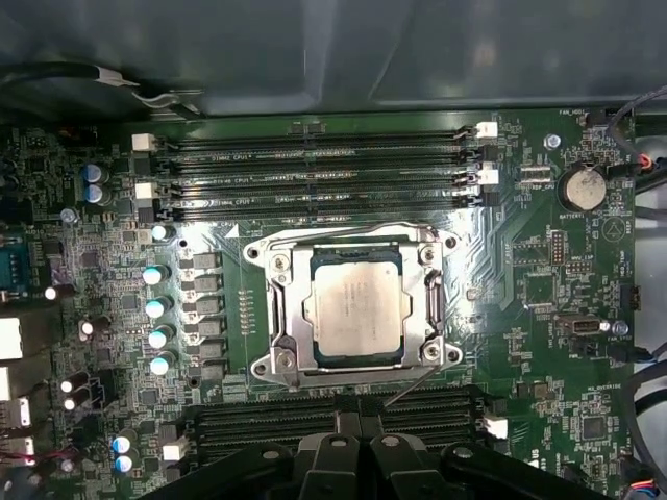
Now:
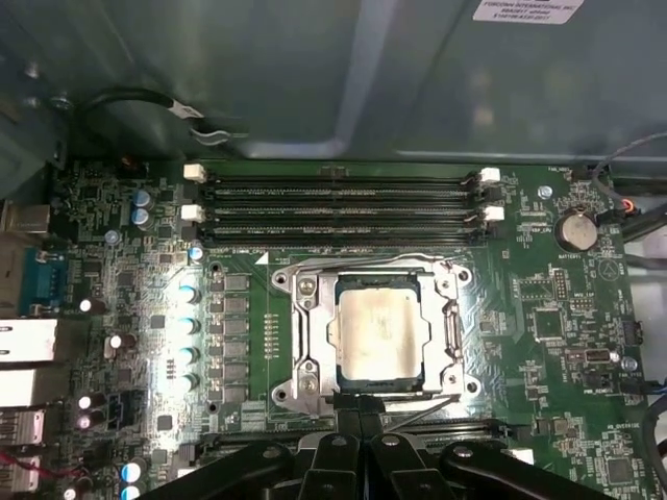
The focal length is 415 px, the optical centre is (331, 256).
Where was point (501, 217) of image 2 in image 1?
[496, 180]
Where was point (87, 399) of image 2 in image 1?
[67, 384]
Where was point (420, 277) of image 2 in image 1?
[402, 248]
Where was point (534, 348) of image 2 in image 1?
[521, 315]
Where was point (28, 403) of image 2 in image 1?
[7, 398]
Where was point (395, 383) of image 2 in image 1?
[374, 357]
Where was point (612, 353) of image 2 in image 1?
[602, 323]
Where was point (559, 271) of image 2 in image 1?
[557, 233]
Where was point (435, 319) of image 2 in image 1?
[417, 292]
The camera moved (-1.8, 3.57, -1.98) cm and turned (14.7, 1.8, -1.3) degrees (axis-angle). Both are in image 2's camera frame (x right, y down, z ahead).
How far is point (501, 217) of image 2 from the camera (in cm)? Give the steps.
Same point in image 1: (496, 180)
Lens distortion: small
With the camera's turn undone = (496, 180) rotated by (-14.7, -1.8, 1.3) degrees = (480, 291)
Shift in y = 291 - 217 = 74 px
Pixels from centre = 291 - 256 = 35 px
Depth = (focal length × move down - pixels from centre × move ahead) / shift = (415 × 3.57 - 35 × (-1.98)) / 74 = (1481.55 - (-69.3)) / 74 = 1550.85 / 74 = 21.0 cm
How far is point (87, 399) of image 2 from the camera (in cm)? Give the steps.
Same point in image 1: (67, 384)
Lens distortion: small
With the camera's turn undone = (67, 384) rotated by (-14.7, -1.8, 1.3) degrees = (9, 511)
Shift in y = 511 - 399 = 112 px
Pixels from centre = 511 - 256 = 255 px
Depth = (focal length × move down - pixels from centre × move ahead) / shift = (415 × 3.57 - 255 × (-1.98)) / 112 = (1481.55 - (-504.9)) / 112 = 1986.45 / 112 = 17.7 cm
